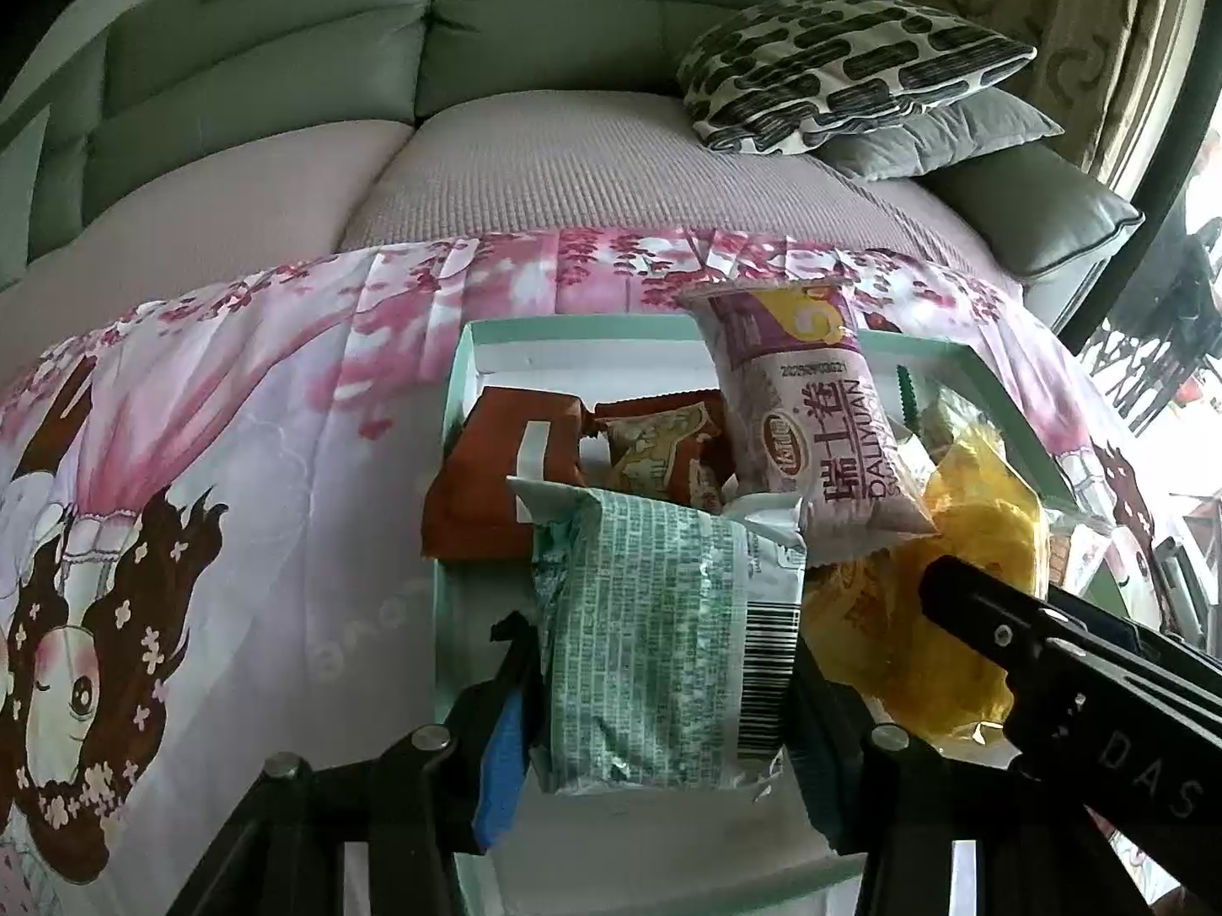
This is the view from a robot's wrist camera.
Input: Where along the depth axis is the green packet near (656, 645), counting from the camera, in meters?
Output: 0.095 meters.
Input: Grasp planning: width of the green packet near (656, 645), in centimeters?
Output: 5.1 centimeters.
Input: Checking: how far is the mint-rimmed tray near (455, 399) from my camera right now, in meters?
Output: 0.189 meters.
